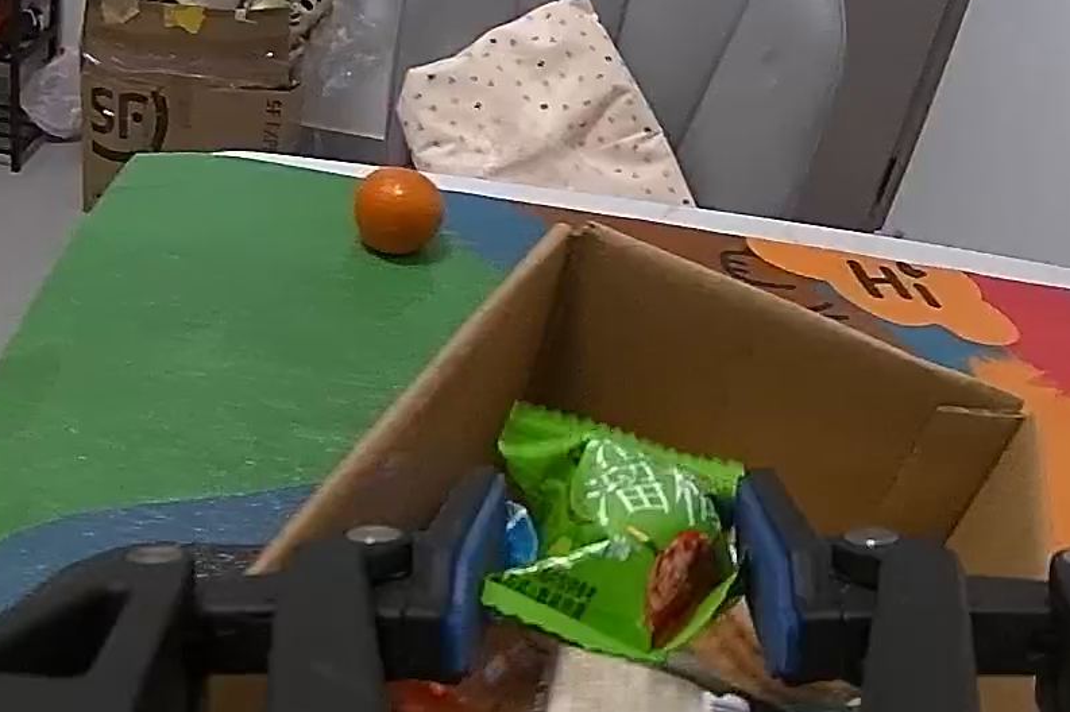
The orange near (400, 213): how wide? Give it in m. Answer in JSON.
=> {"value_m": 0.041}
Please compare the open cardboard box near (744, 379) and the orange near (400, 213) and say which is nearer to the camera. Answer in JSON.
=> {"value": "open cardboard box"}
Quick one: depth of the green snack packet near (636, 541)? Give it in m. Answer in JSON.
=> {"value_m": 0.139}
